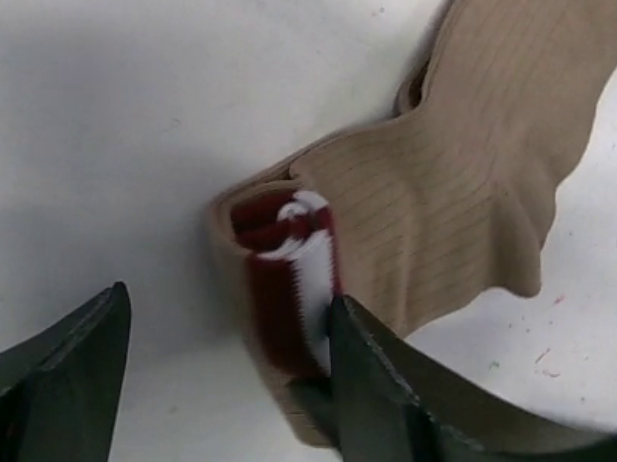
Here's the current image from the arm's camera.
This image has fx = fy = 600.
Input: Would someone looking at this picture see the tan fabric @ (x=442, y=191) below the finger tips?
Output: no
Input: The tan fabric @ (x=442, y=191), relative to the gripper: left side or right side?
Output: right
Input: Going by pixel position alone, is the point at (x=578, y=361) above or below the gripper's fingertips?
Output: below
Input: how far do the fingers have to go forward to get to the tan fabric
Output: 1.7in
